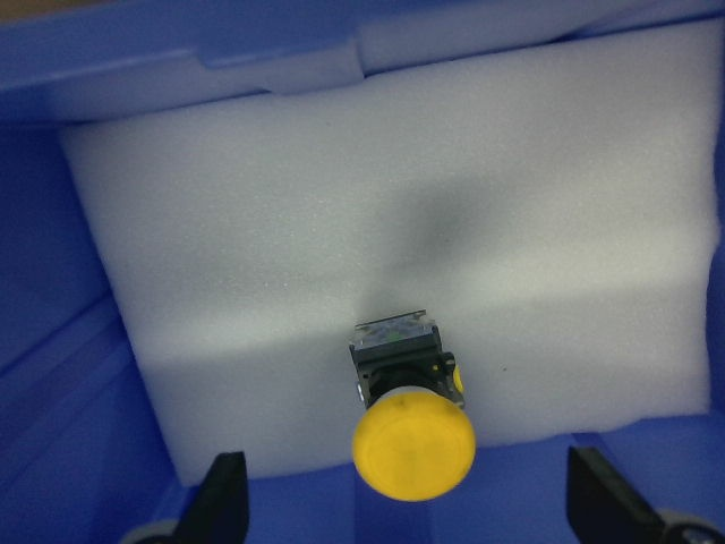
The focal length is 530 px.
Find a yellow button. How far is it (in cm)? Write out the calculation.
Position in the image: (414, 441)
Edges: (352, 445), (475, 445)
Span in the image = 475 - 352 = 123 px
True span ≈ 4.2 cm
Depth = focal length · true span / span in the image = 530 · 4.2 / 123 = 18.1 cm
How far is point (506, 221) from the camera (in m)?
0.23
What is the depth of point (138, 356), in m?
0.26
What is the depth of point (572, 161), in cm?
22.7
